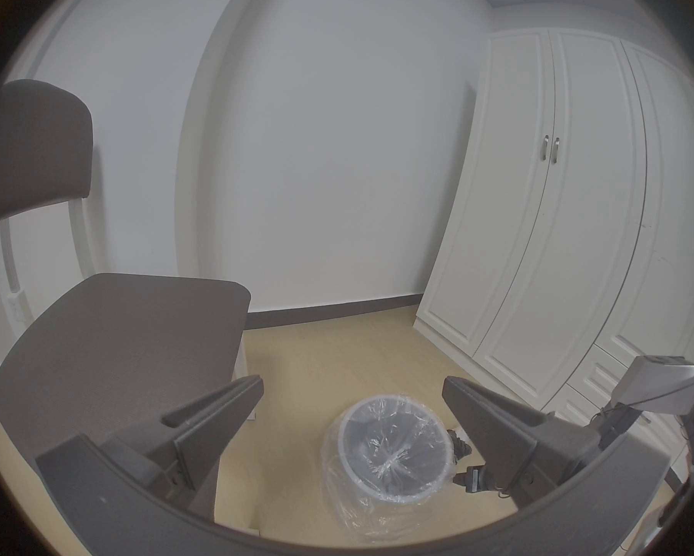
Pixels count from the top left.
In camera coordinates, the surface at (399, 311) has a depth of 1318 mm.
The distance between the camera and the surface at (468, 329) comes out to 836 mm.
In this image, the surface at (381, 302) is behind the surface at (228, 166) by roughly 668 mm.
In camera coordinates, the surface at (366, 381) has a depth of 724 mm.
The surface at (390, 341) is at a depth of 987 mm.
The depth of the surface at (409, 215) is 1039 mm.
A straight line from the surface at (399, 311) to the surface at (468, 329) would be 530 mm long.
